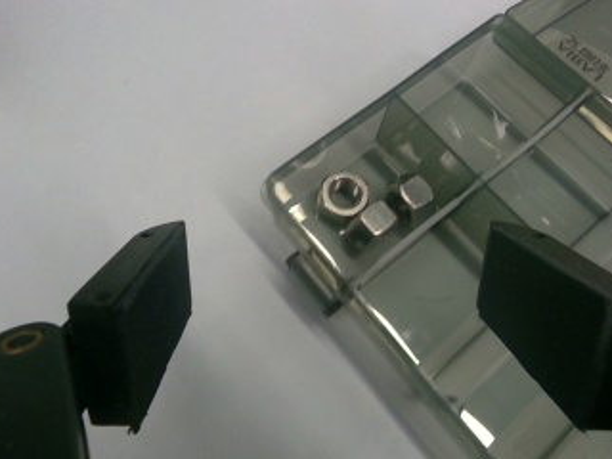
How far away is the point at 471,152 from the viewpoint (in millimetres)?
203

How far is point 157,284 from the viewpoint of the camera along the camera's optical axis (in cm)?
8.1

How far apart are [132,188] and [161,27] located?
0.093 metres

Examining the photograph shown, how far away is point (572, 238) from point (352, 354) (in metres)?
0.114

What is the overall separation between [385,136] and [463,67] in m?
0.058

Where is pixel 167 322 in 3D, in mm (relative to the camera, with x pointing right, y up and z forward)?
(-29, -19, 86)

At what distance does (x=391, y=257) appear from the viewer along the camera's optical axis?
0.579 ft

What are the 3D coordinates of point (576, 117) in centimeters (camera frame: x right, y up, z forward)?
(13.3, 5.5, 20.7)

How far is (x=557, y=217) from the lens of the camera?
193 millimetres

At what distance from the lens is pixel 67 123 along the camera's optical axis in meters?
0.199

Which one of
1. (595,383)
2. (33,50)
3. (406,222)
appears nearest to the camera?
(595,383)

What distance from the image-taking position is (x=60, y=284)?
0.575 ft

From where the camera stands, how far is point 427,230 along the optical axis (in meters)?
0.170

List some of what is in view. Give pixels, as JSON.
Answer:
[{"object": "clear compartment box", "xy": [477, 209]}]

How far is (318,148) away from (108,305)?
112 millimetres

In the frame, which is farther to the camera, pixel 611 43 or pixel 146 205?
pixel 611 43

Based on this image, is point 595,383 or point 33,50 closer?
point 595,383

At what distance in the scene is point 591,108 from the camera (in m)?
0.172
